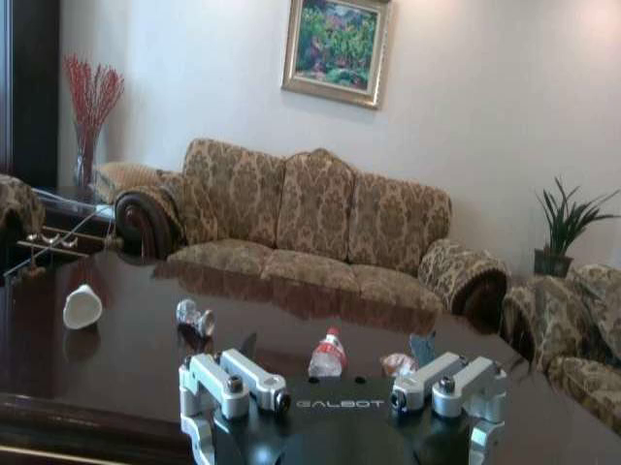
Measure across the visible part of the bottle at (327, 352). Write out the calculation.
Physical size ≈ 7.7 cm
Opposite edges: (313, 352), (343, 352)
Size in the image = 343 - 313 = 30 px
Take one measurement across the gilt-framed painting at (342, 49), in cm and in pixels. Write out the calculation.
Physical size ≈ 78.8 cm
Opposite edges: (287, 44), (384, 54)
Size in the image = √((384 - 287)² + (54 - 44)²) = 98 px
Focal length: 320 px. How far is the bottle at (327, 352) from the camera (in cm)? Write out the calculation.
Depth = focal length × physical size / size in the image = 320 × 7.7 / 30 = 82.1 cm
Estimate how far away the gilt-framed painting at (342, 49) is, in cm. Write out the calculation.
Depth = focal length × physical size / size in the image = 320 × 78.8 / 98 = 257.3 cm
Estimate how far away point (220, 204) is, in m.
2.339
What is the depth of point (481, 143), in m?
2.667
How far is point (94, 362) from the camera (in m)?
0.685
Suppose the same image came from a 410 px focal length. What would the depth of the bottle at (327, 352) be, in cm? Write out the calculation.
Depth = focal length × physical size / size in the image = 410 × 7.7 / 30 = 105.2 cm
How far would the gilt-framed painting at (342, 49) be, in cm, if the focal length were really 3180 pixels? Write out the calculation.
Depth = focal length × physical size / size in the image = 3180 × 78.8 / 98 = 2557.0 cm
